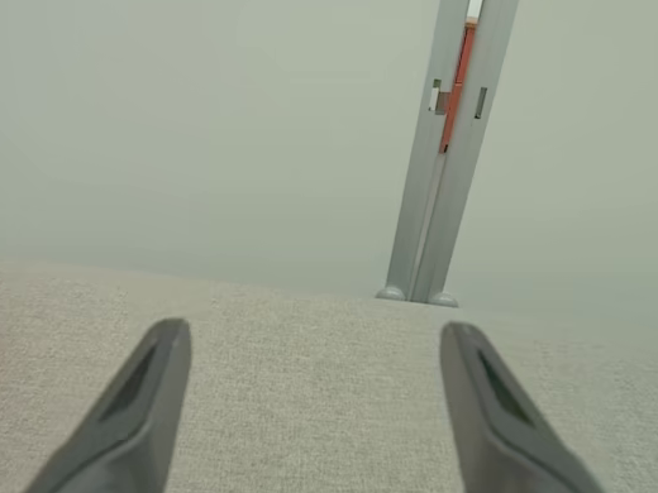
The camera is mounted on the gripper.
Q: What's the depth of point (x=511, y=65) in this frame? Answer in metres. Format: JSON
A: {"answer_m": 0.72}
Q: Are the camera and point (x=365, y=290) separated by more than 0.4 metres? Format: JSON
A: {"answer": true}
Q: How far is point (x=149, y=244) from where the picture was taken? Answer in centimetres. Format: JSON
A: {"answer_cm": 78}
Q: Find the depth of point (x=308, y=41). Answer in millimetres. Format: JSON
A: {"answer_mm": 700}
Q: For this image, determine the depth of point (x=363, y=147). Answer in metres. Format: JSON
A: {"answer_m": 0.75}
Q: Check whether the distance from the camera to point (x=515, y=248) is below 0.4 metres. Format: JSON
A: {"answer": false}
